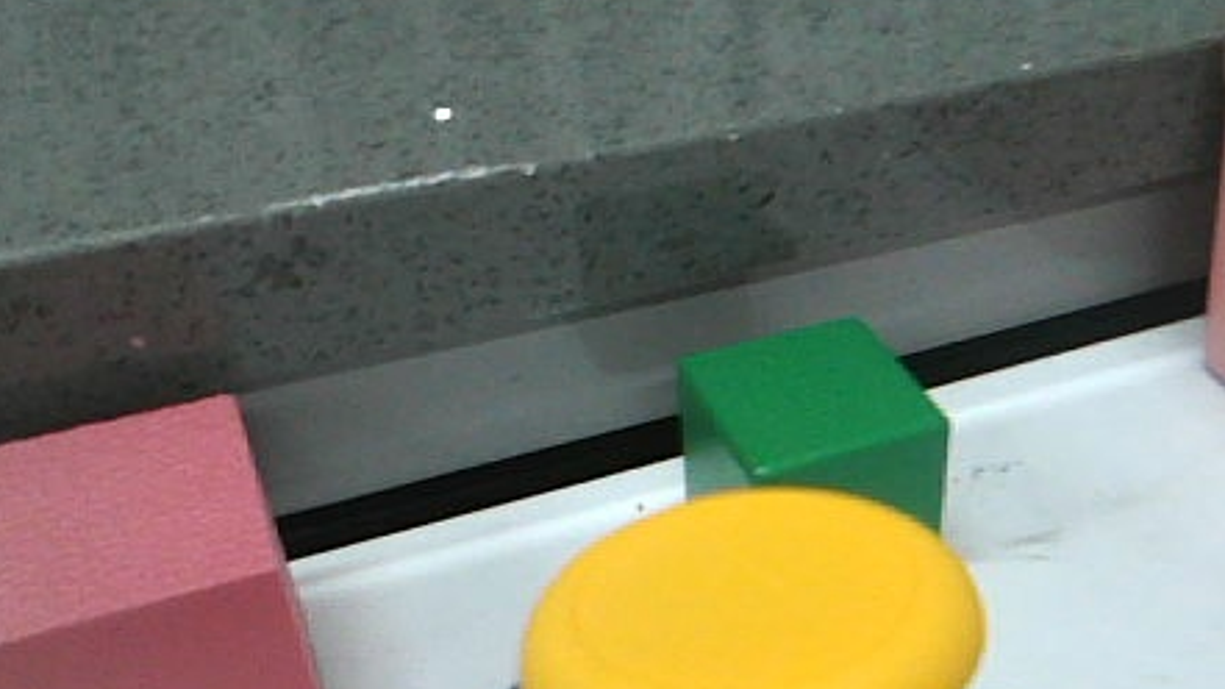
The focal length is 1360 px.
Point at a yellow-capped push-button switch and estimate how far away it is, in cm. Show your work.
Pixel: (756, 640)
Opposite edges: (532, 624), (975, 661)
Size in the image = √((975 - 532)² + (661 - 624)²) = 445 px
True size ≈ 3.5 cm
Depth = focal length · true size / size in the image = 1360 · 3.5 / 445 = 10.7 cm
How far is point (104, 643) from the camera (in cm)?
24.3
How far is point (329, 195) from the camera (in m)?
0.289
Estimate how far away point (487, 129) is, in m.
0.315
